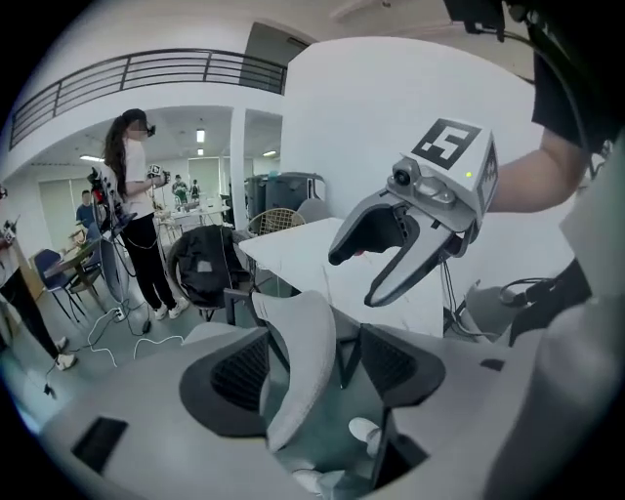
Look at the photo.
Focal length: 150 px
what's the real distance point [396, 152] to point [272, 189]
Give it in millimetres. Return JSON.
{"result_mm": 1355}
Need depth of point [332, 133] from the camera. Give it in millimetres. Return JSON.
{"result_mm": 1574}
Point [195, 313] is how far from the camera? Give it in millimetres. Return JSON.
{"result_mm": 993}
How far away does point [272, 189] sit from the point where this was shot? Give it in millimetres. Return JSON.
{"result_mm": 1581}
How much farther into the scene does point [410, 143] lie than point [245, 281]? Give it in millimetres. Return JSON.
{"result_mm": 147}
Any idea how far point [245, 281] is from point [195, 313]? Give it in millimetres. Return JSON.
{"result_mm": 674}
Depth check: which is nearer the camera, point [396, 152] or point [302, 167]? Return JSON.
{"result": "point [396, 152]"}
